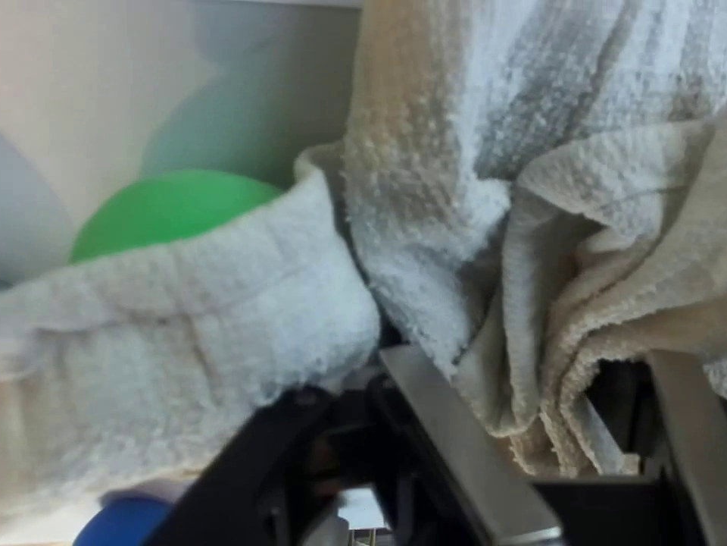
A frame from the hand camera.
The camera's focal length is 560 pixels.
So how far away from us is the point at (569, 294) in this picture in inches? Round it.
Answer:
Roughly 5 in from the viewpoint.
Tell me the distance from the viewpoint to the point at (407, 108). I need it in inches. Round it.
Answer:
It's about 4 in away.
What's the range from the camera to the point at (141, 247) in inches? Round it.
Answer:
I'd estimate 4 in.
